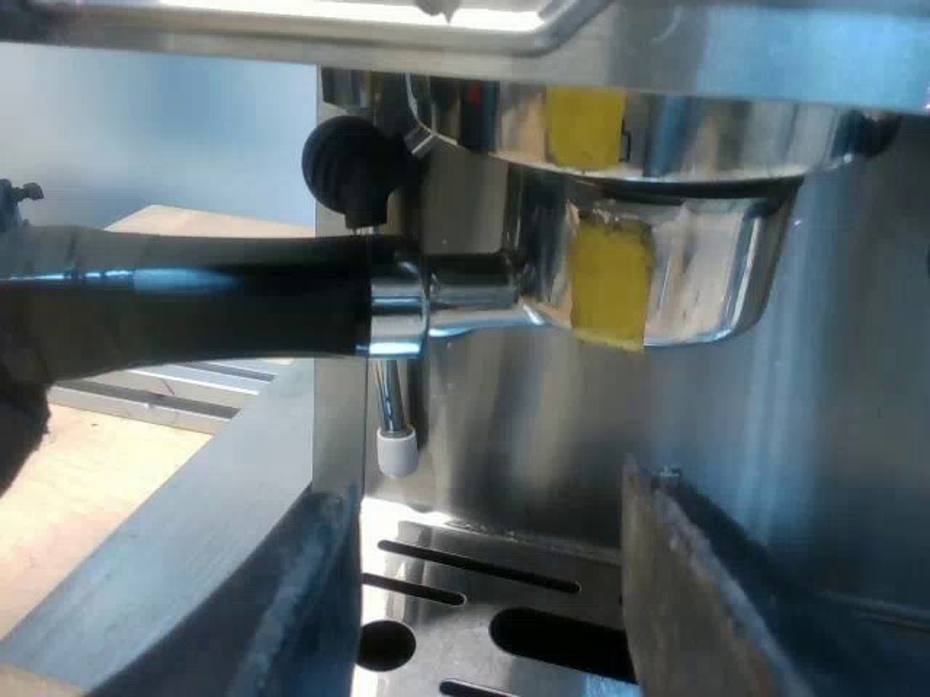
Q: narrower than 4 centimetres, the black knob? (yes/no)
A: yes
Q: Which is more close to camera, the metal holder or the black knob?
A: the metal holder
